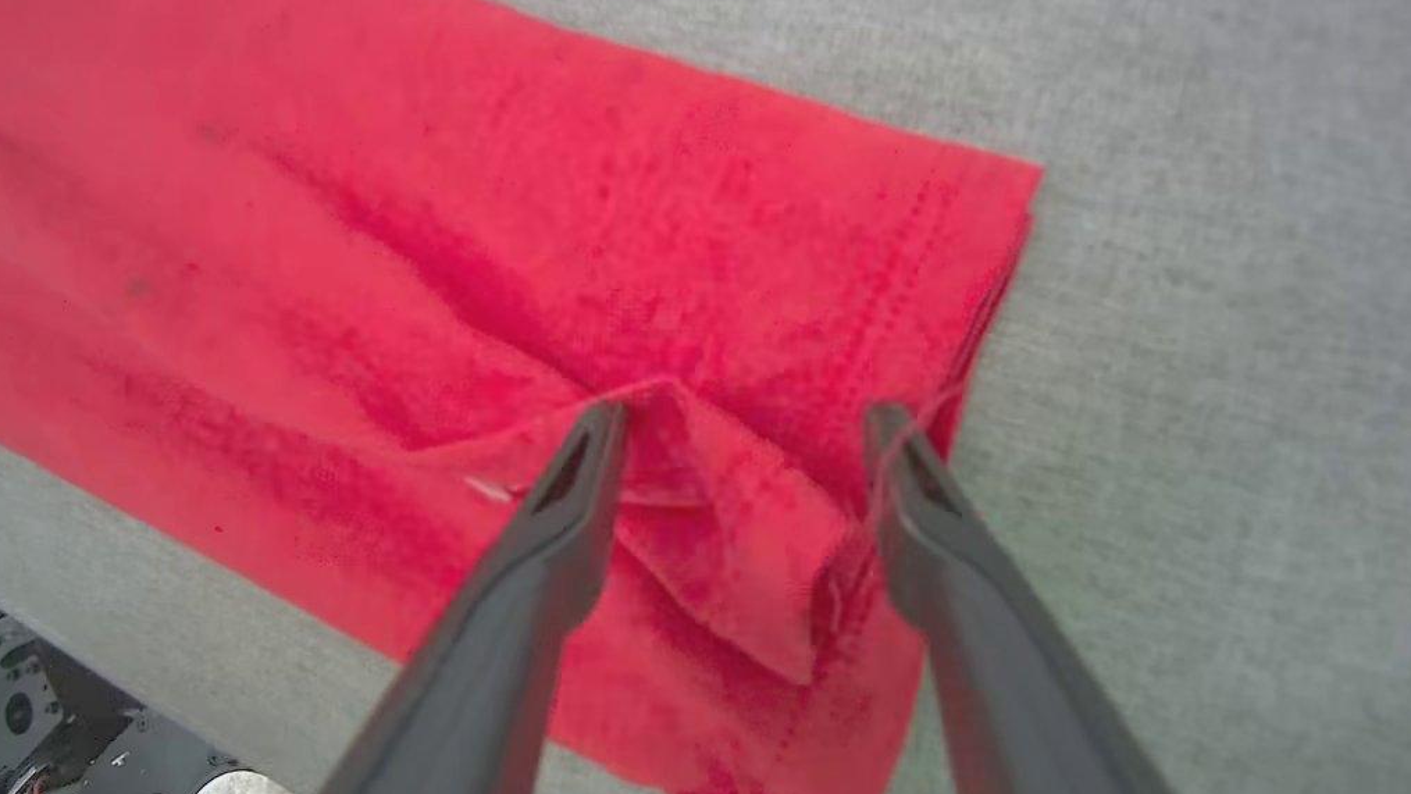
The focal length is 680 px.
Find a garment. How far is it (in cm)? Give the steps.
Position in the image: (298, 217)
Opposite edges: (284, 595), (480, 0)
Size in the image = √((480 − 284)² + (595 − 0)²) = 626 px
Real size ≈ 13.9 cm
Distance = focal length × real size ÷ size in the image = 680 × 13.9 ÷ 626 = 15.1 cm
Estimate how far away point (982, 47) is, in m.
0.126
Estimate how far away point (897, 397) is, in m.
0.118
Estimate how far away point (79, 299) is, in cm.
15.0
